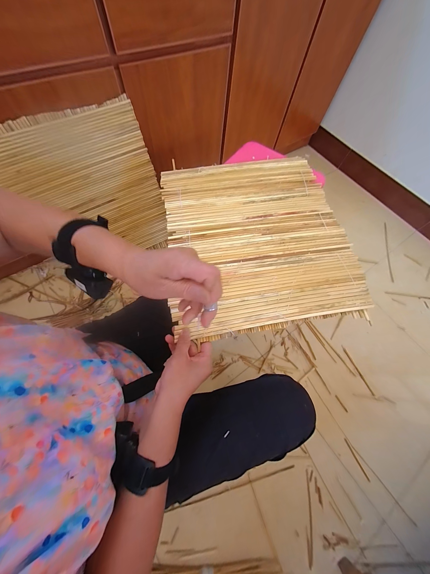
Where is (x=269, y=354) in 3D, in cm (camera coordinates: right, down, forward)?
(21.8, 26.9, 78.0)

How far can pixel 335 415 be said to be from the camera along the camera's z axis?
70.8cm

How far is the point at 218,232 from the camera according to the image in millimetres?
430

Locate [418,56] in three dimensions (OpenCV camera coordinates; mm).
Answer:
(876, -990, 843)

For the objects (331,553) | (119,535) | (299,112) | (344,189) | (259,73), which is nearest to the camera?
(119,535)

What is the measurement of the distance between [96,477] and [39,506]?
2.23 inches

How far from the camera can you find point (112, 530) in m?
0.227

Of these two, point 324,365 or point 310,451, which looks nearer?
point 310,451

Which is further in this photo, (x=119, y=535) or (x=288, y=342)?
(x=288, y=342)

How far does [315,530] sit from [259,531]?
176mm

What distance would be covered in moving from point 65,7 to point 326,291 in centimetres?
77.7

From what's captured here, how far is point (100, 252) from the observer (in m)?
0.240

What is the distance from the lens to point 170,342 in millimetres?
338

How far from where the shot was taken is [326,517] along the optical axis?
60.8 centimetres

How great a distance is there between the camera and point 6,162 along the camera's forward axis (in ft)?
1.637

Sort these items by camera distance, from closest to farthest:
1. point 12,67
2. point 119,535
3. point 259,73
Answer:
point 119,535 < point 12,67 < point 259,73

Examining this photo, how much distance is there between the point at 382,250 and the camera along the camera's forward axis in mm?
1041

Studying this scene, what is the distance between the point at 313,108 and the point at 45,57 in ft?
4.072

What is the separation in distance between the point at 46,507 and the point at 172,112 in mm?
935

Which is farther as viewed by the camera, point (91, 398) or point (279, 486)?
point (279, 486)

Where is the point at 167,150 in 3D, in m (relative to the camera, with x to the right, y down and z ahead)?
(-0.185, -0.533, 0.766)

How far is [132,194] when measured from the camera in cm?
71.8

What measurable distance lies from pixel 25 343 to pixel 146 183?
2.172ft
